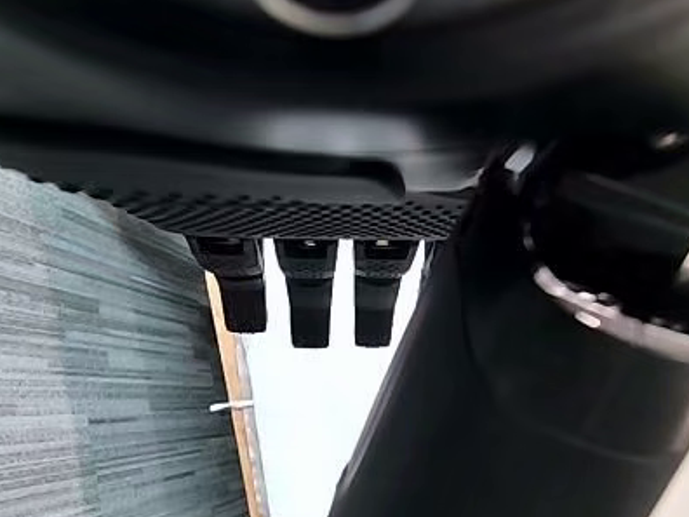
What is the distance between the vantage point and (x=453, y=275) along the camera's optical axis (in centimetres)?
6.6

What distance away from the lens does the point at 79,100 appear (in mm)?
58

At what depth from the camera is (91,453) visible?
794 mm

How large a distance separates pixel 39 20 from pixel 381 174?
1.50 inches

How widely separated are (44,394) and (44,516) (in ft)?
0.57

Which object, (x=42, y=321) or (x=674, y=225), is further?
(x=42, y=321)

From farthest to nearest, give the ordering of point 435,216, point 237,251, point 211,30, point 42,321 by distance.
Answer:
1. point 42,321
2. point 237,251
3. point 435,216
4. point 211,30

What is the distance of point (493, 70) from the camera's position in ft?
0.18

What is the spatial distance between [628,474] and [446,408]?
0.073 ft

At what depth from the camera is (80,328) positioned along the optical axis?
86.4 cm

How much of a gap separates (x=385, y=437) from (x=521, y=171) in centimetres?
3.8

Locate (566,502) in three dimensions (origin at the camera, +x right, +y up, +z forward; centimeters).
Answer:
(2.7, -2.9, 6.0)

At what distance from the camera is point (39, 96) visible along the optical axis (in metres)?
0.06

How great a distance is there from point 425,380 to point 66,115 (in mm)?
50

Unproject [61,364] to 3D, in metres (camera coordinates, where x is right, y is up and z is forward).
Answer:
(-0.439, -0.165, 0.807)

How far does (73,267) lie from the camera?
0.90 m

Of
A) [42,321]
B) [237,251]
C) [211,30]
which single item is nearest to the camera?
[211,30]

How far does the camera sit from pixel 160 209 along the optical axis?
3.47 inches

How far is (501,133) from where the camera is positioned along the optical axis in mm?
60

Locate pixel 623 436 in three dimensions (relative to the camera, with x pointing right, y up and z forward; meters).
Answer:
(0.032, -0.020, 0.058)

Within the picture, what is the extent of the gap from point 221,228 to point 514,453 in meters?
0.06

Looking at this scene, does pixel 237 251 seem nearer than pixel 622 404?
No

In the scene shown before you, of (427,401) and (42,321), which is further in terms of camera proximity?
(42,321)
